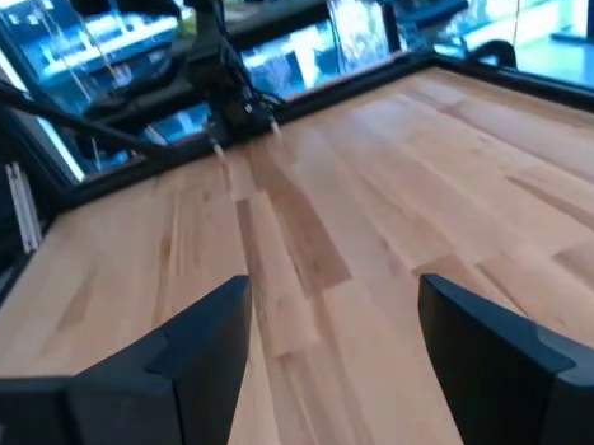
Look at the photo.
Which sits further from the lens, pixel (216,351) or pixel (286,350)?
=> pixel (286,350)
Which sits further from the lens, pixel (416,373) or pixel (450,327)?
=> pixel (416,373)
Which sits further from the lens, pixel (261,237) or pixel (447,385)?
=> pixel (261,237)
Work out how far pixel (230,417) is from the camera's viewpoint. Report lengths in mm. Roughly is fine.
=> 85
